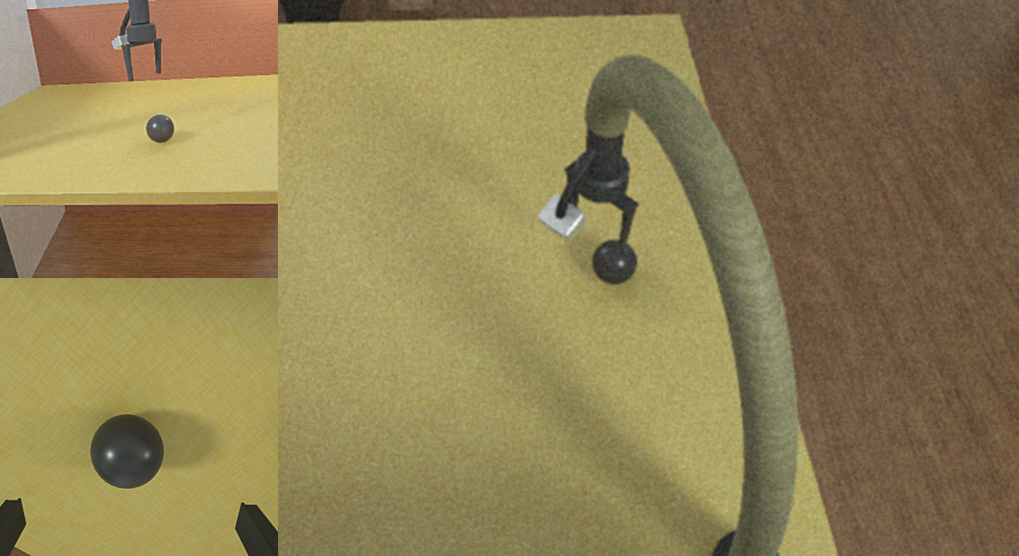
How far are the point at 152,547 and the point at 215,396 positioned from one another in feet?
0.79

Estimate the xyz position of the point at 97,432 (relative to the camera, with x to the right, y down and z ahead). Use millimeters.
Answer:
(-40, 14, 215)

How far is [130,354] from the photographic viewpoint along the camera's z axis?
230mm

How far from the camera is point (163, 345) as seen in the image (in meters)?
0.23

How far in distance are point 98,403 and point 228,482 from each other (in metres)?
0.20

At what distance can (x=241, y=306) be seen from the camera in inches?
8.72

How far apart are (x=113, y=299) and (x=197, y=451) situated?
0.19 metres

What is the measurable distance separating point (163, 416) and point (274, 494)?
0.20 meters

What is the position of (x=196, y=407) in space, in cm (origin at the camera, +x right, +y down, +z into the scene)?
(6.5, -1.0, 25.7)

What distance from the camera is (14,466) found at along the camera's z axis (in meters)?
0.27

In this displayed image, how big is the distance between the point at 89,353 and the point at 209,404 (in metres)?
0.14

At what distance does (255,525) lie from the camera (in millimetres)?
80

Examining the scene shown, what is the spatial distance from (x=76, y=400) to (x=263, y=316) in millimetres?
206

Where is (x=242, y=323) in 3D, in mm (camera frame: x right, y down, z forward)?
(102, -92, 228)

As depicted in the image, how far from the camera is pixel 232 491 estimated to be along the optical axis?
30.6 centimetres

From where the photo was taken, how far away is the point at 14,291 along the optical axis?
0.20m

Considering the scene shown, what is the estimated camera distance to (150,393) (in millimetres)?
247

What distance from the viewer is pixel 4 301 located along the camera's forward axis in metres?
0.20
